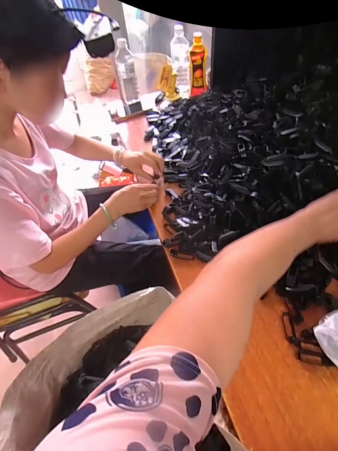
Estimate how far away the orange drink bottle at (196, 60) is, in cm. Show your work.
Opposite edges: (198, 31), (198, 95)
Actual size: about 23.7 cm
Size in pixels = 95 - 31 = 64 px
Focal length: about 260 px
Depth = focal length * actual size / size in pixels = 260 * 23.7 / 64 = 96.3 cm
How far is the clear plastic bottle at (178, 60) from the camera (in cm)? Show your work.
Opposite edges: (180, 23), (181, 97)
Actual size: about 28.3 cm
Size in pixels = sqrt((181 - 180)^2 + (97 - 23)^2) = 74 px
Depth = focal length * actual size / size in pixels = 260 * 28.3 / 74 = 99.4 cm
